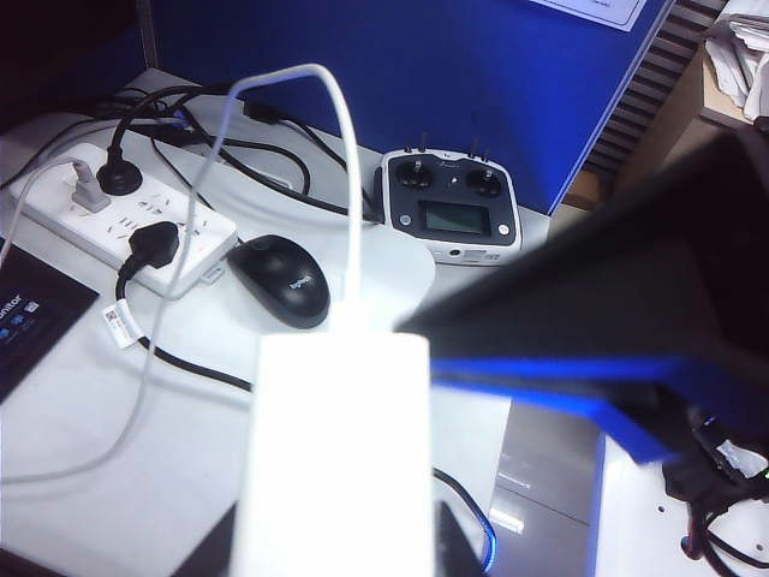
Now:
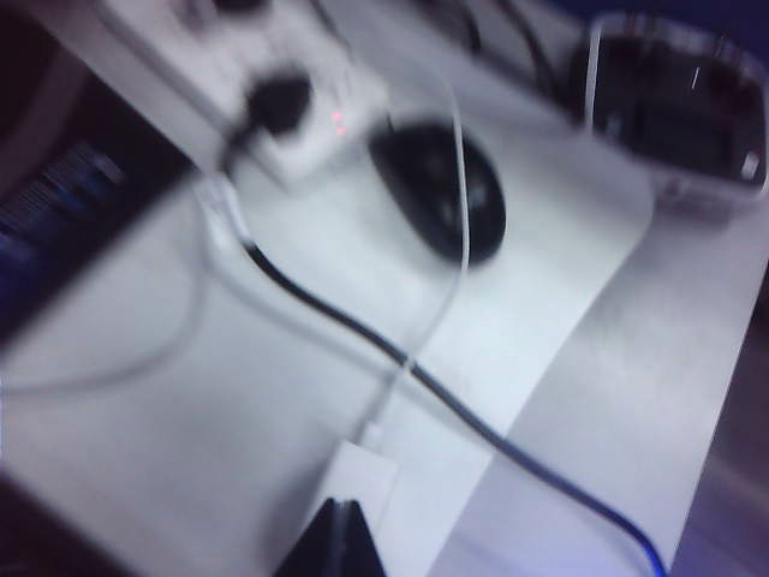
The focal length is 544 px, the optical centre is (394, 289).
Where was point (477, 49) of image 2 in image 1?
[307, 182]
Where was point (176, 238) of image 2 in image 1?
[92, 349]
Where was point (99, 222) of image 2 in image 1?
[35, 347]
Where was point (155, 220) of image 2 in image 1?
[76, 339]
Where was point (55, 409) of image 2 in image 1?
[19, 479]
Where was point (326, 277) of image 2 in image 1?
[207, 354]
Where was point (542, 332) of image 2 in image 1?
hidden
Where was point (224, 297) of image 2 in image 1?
[133, 382]
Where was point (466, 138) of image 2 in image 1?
[291, 245]
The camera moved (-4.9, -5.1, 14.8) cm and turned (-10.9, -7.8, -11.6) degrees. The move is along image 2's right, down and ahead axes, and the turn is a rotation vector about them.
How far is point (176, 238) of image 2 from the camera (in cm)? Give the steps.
Same point in image 1: (92, 349)
Lens distortion: small
Without the rotation = (92, 349) rotated by (10.9, 7.8, 11.6) degrees = (185, 194)
Disparity in y = 194 - 238 = -44 px
Pixels from centre = 194 - 289 = -95 px
Depth = (focal length · move down - pixels from centre · move ahead) / disparity = (544 · (-5.1) - (-95) · 14.8) / (-44) = (-2774.4 - (-1406)) / (-44) = -1368.4 / (-44) = 31.1 cm
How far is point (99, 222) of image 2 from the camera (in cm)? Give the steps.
Same point in image 1: (35, 347)
Lens distortion: small
Without the rotation = (35, 347) rotated by (10.9, 7.8, 11.6) degrees = (136, 182)
Disparity in y = 182 - 222 = -40 px
Pixels from centre = 182 - 289 = -107 px
Depth = (focal length · move down - pixels from centre · move ahead) / disparity = (544 · (-5.1) - (-107) · 14.8) / (-40) = (-2774.4 - (-1583.6)) / (-40) = -1190.8 / (-40) = 29.8 cm
